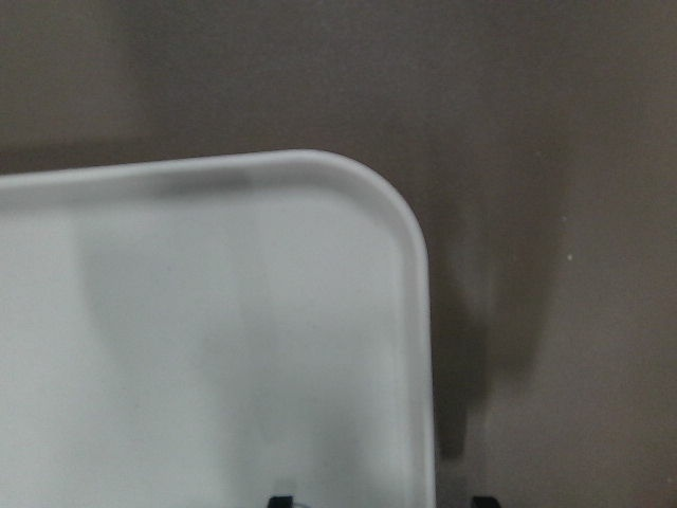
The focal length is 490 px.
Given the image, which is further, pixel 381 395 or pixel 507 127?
pixel 381 395

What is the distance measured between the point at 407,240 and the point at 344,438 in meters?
0.071

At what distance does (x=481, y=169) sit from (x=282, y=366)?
0.086 m

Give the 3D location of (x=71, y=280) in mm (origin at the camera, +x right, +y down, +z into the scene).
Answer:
(-81, 9, 147)

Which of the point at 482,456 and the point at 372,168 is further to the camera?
the point at 482,456

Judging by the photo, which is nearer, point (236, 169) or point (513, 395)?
point (236, 169)

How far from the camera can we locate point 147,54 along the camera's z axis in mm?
132

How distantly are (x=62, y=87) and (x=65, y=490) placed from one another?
13.2 centimetres

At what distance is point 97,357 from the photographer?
0.506 feet

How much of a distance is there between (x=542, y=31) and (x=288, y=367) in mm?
123

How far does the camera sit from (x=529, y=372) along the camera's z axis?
0.524 ft

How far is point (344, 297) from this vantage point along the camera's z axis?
0.150 metres

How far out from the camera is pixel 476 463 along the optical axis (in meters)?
0.169

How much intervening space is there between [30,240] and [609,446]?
0.652ft

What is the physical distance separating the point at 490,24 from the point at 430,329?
90 millimetres

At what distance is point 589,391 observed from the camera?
0.162m

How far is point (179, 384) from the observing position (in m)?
0.157

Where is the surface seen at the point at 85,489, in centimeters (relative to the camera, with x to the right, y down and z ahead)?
(-8.7, 8.1, 16.6)

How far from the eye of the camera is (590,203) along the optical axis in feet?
0.475

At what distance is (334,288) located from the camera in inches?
5.89

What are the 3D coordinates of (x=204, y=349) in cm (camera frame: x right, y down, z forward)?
(-4.3, 3.1, 15.4)
